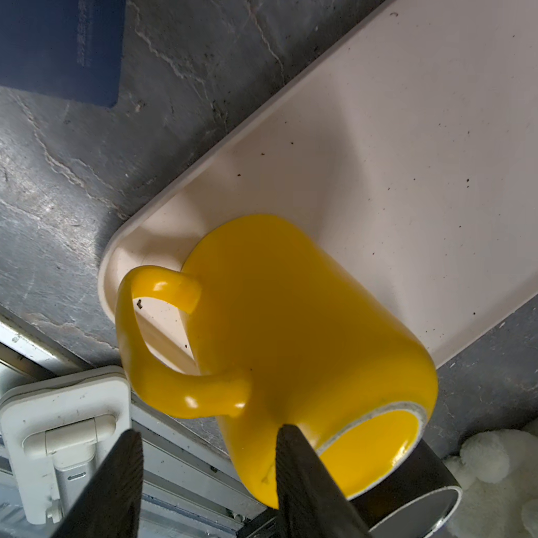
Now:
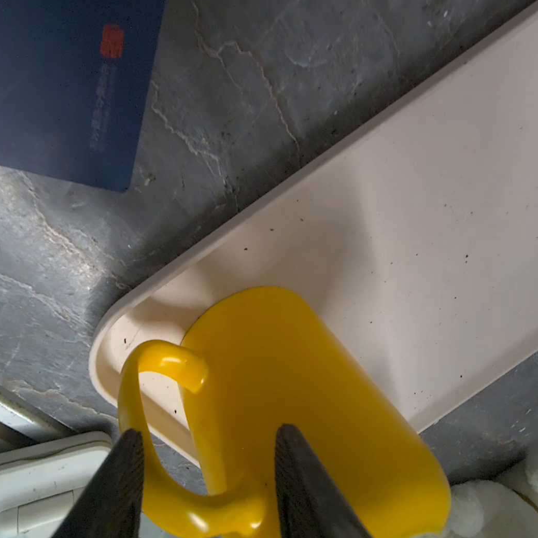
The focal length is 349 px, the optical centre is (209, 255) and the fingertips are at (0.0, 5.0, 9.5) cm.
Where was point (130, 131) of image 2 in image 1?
[113, 44]
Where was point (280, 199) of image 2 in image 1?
[262, 116]
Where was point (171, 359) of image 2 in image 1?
[166, 283]
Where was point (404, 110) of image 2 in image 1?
[383, 17]
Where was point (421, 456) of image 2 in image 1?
[410, 337]
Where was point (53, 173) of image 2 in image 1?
[46, 91]
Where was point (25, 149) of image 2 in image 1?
[17, 68]
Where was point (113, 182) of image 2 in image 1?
[101, 97]
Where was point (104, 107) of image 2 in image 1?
[87, 21]
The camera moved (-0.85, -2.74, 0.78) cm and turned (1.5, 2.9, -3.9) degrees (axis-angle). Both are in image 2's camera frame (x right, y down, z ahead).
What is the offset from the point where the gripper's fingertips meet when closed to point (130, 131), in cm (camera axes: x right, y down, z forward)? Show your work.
Same point in image 1: (113, 44)
Lens distortion: small
Corrected for the turn = (113, 44) rotated by (-1.5, -2.9, 3.9) degrees = (110, 47)
Parallax in y = 47 − 131 = -84 px
Pixels from centre = 47 − 255 = -208 px
Depth = (focal length × move down − pixels from centre × move ahead) / parallax = (349 × (-2.74) − (-208) × 0.78) / (-84) = (-956.26 − (-162.24)) / (-84) = -794.02 / (-84) = 9.5 cm
Right of the camera ≈ -2.1 cm
Down from the camera ≈ -3.2 cm
Offset = (right, down, depth) − fingertips = (-2.1, -3.2, 9.5) − (0.0, 5.0, 9.5) = (-2.1, -8.2, 0.0) cm
Is that point where the fingertips would close? no
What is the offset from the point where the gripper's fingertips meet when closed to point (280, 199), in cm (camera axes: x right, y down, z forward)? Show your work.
Same point in image 1: (262, 116)
Lens distortion: small, but non-square pixels can throw off triangulation
Depth ≈ 13.8 cm
Right of the camera = (x − centre x) × depth / focal length = (280 − 209) × 13.8 / 349 = 2.8 cm
Down from the camera = (y − centre y) × depth / focal length = (199 − 255) × 13.8 / 349 = -2.2 cm
Offset = (right, down, depth) − fingertips = (2.8, -2.2, 13.8) − (0.0, 5.0, 9.5) = (2.8, -7.2, 4.3) cm
Is that point where the fingertips would close? no
